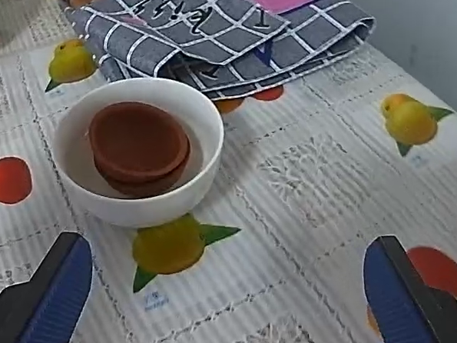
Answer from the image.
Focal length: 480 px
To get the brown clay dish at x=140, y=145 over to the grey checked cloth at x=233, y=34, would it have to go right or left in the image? right
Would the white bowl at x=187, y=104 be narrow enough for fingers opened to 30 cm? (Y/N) Y
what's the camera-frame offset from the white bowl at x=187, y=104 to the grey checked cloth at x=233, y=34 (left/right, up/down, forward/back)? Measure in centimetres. right by 3.7 cm, up by 7.3 cm and forward by 10.7 cm
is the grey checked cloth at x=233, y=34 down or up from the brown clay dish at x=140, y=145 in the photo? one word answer up
